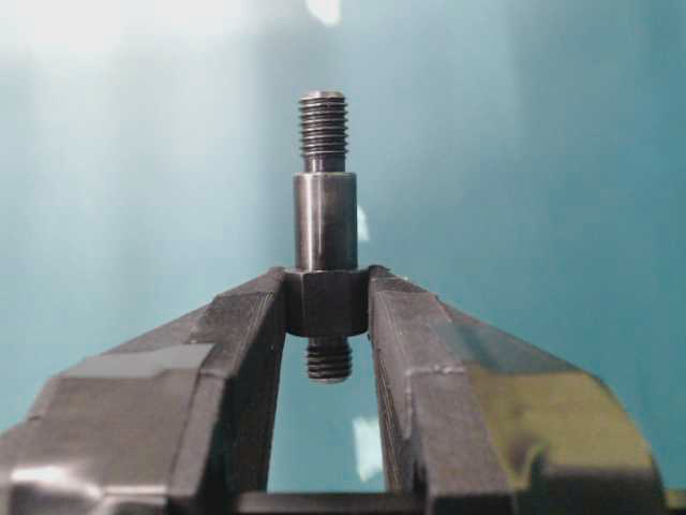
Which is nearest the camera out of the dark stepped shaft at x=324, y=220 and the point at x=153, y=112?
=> dark stepped shaft at x=324, y=220
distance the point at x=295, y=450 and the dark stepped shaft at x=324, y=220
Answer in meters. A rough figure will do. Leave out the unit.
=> 0.12
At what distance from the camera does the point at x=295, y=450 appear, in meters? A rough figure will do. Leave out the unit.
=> 0.25
